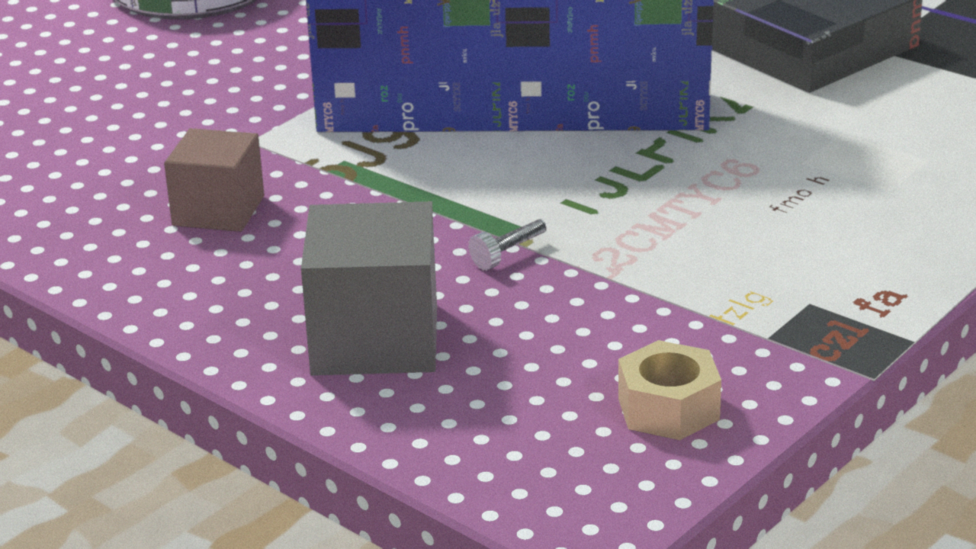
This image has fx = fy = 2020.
how far away is the nut @ (669, 390) from the camera in this shot
No need to be exact.
It's about 68 centimeters away.
How far is the block @ (214, 179) from me, looking through this camera? No need to be exact.
80 centimeters, roughly.
What's the 3D distance the nut @ (669, 390) to the block @ (214, 179)? No need to be exact.
My estimate is 22 centimeters.
Depth reading at the surface at (802, 2)? No need to be exact.
I'd estimate 93 centimeters.
Which one is farther, camera-wise: the bolt @ (492, 246) or the surface at (784, 49)?
The surface at (784, 49) is the more distant one.
